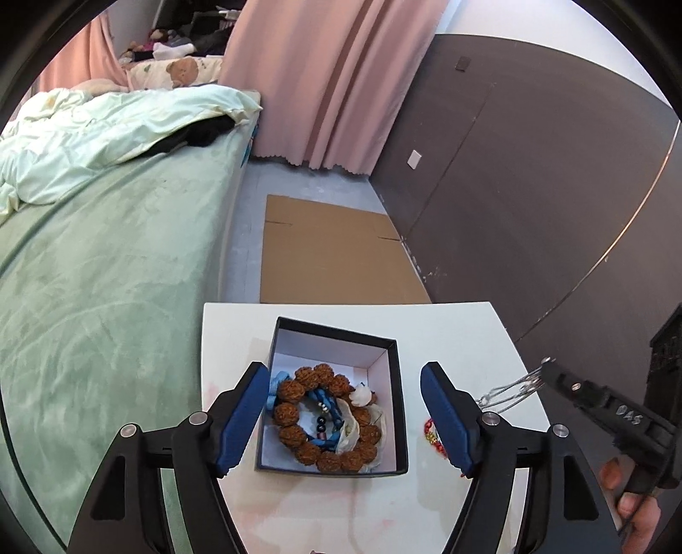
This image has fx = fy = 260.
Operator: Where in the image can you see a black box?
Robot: column 397, row 409
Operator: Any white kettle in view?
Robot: no
